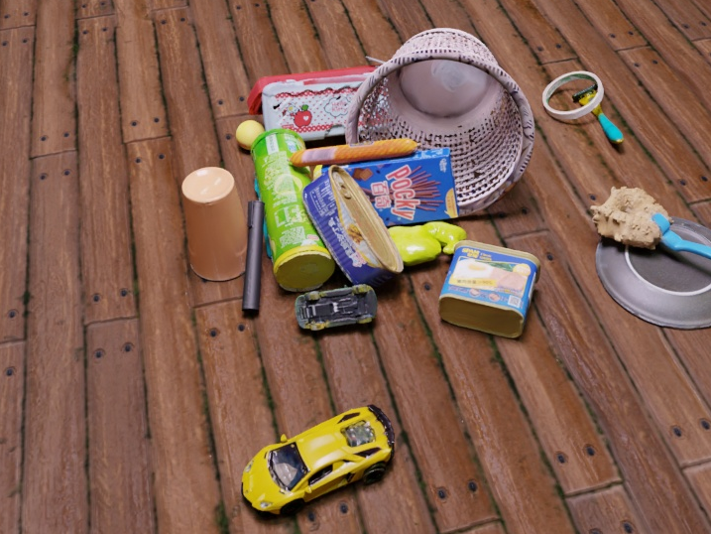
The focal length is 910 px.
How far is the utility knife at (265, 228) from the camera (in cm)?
114.4
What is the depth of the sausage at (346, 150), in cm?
109.0
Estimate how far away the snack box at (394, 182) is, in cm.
110.5
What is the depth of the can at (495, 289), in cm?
102.5
